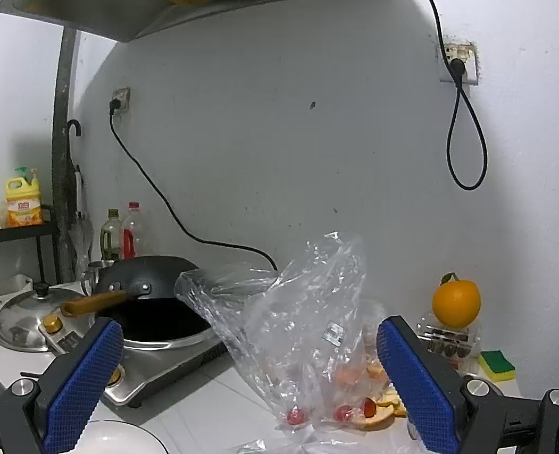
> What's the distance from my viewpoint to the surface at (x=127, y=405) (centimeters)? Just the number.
44.1
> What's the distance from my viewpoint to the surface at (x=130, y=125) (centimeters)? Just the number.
95.8
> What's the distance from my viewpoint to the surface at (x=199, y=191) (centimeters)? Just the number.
86.7
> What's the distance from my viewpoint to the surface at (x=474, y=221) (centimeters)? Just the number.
59.7
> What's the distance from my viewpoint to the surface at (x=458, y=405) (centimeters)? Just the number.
6.6
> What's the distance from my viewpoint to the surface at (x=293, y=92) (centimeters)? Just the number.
72.6
